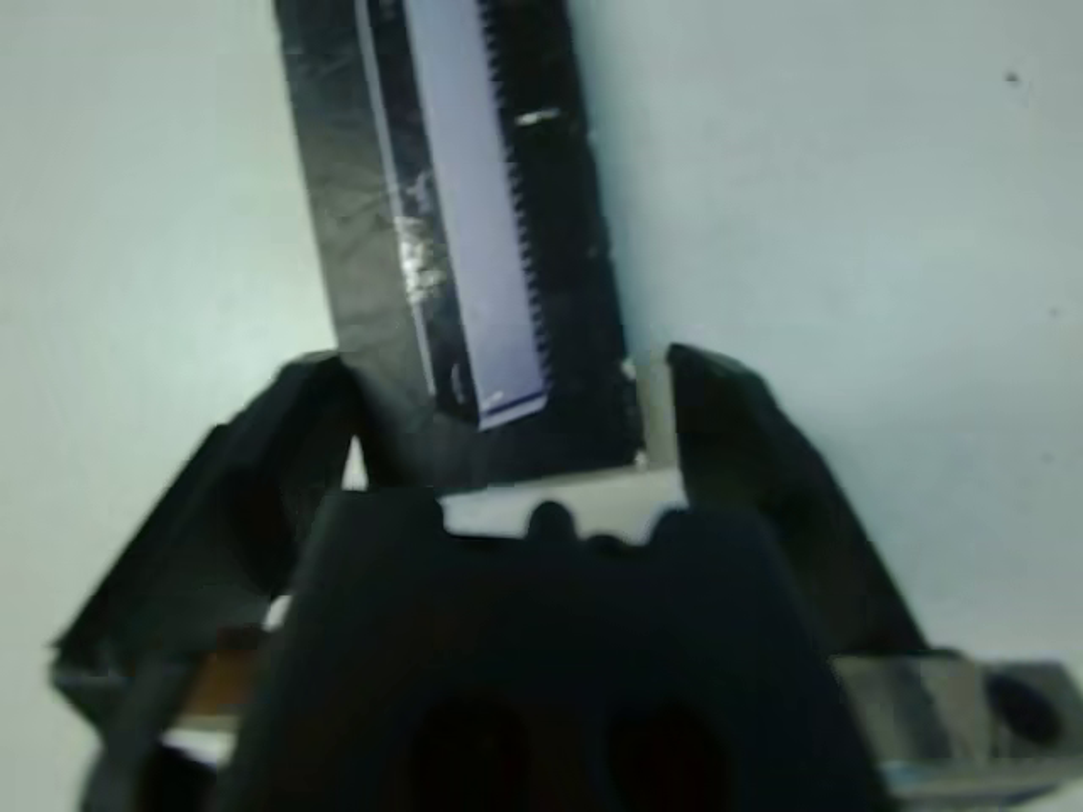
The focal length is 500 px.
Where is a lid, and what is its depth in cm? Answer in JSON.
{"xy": [476, 222], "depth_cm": 9.1}
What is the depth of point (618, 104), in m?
0.110
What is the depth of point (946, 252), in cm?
10.8
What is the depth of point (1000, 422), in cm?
10.8
